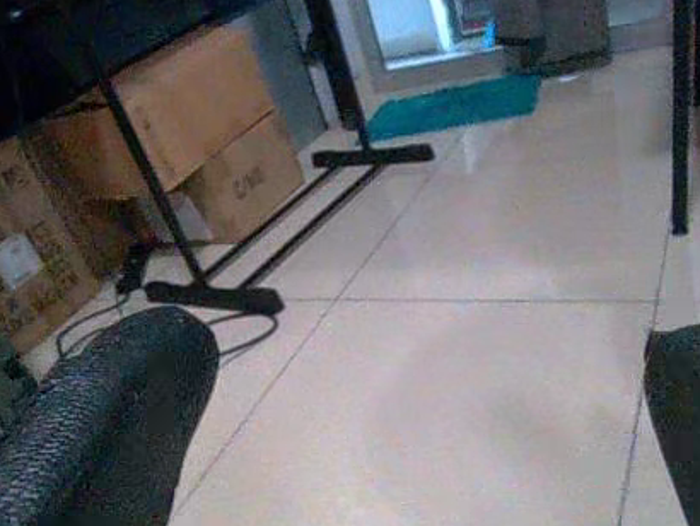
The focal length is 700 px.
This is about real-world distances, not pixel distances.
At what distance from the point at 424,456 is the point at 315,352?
315mm

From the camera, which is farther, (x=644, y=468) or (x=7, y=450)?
(x=644, y=468)

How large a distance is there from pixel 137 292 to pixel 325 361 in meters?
0.585

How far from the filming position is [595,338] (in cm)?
94.6

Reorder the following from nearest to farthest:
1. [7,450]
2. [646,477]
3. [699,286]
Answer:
[7,450]
[646,477]
[699,286]

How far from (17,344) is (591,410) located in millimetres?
1120

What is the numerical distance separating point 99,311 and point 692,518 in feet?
4.918

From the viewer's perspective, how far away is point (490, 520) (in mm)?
757

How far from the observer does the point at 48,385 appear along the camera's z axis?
71mm

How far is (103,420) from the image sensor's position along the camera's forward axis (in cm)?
6.7

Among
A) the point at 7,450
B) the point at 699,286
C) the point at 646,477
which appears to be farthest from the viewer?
the point at 699,286

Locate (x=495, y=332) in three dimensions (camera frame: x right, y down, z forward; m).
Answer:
(0.220, 0.105, 1.022)

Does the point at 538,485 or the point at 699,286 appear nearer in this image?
the point at 538,485

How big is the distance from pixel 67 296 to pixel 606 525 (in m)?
1.200

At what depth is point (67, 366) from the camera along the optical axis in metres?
0.075

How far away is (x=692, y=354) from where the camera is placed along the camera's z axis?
3.26 inches

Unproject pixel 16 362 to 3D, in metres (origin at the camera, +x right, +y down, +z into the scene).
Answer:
(-0.540, 0.163, 1.125)

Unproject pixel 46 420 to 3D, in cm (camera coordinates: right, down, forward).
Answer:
(-2.9, 1.5, 6.5)

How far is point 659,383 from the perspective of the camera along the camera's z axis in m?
0.091

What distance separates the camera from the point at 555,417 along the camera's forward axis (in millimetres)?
850

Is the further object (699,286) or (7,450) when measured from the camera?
(699,286)

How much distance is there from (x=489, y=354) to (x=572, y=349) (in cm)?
11.7

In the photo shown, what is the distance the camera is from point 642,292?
3.265ft
